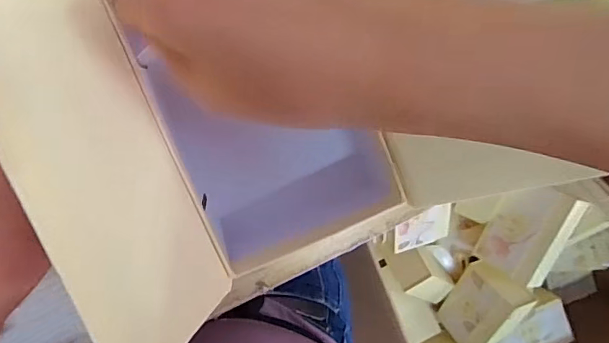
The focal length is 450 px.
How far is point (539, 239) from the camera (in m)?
0.741
